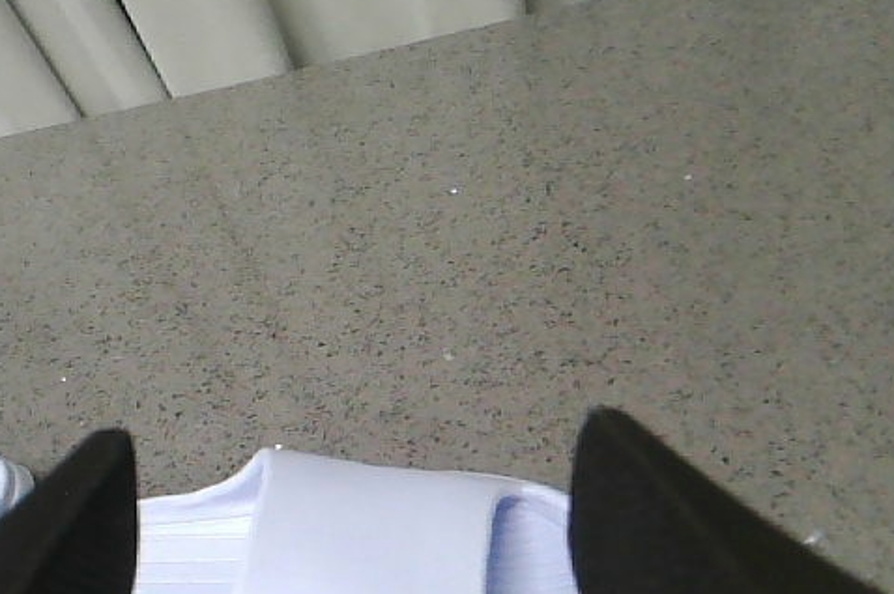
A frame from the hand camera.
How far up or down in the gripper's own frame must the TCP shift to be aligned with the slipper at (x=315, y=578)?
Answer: Go 123 millimeters down.
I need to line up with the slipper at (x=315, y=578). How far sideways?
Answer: Approximately 11 millimeters to the left.
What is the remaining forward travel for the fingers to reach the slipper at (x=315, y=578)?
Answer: 125 millimeters.
